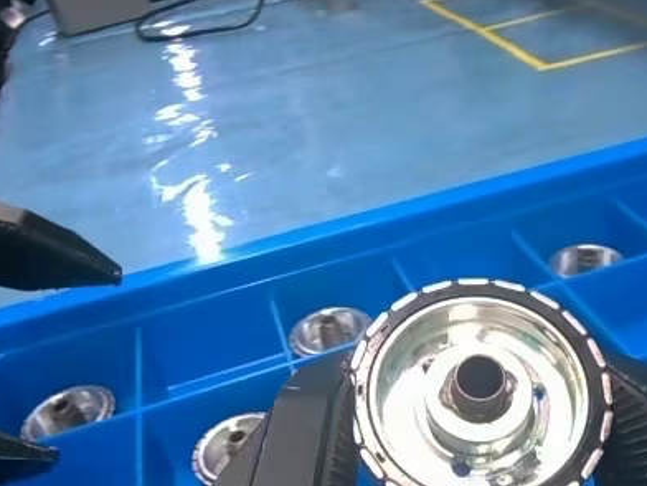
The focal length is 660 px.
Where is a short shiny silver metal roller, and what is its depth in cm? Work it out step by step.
Pixel: (477, 407)
Opposite edges: (356, 424), (611, 407)
Apparent span = sqrt((611 - 356)^2 + (424 - 407)^2) = 256 px
Real span: about 3.3 cm
Depth = focal length * real span / apparent span = 660 * 3.3 / 256 = 8.5 cm
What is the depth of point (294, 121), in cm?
52.9
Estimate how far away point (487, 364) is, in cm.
8.6
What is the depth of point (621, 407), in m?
0.083
